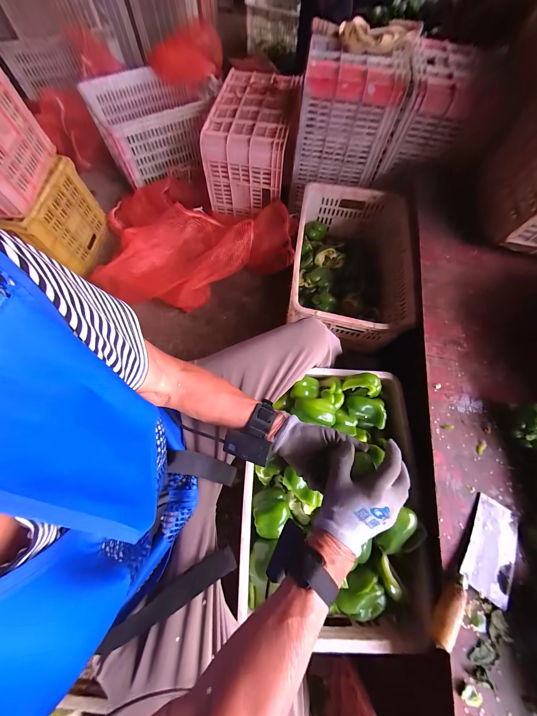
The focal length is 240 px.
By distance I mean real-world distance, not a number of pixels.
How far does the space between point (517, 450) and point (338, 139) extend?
3.323ft

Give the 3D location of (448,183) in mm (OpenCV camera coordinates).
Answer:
(646, -625, 870)

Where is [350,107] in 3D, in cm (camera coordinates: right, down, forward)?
(25.6, -77.8, 75.4)

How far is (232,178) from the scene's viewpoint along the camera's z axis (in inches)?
36.59

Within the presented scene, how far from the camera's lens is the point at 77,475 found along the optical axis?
0.165 m

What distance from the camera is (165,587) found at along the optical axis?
12.98 inches

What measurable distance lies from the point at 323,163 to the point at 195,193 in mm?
628

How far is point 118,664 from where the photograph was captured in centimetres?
31.3

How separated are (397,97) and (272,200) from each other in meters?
0.462

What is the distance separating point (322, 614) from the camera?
258 mm

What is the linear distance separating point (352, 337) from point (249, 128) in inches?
34.44

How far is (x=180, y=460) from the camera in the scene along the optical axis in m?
0.343

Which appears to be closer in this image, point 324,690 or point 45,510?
point 45,510

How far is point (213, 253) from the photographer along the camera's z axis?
1.159m

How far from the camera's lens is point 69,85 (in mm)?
1136

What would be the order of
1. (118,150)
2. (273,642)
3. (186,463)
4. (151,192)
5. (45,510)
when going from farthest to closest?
(151,192), (118,150), (186,463), (273,642), (45,510)

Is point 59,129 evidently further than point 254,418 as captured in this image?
Yes

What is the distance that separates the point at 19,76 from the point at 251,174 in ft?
4.668

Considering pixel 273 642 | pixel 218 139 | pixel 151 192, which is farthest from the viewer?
pixel 151 192

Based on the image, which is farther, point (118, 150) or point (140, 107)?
point (140, 107)

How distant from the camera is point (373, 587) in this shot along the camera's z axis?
1.455ft

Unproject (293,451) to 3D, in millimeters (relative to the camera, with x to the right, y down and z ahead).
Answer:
(38, 144, 373)

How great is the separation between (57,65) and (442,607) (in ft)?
7.549
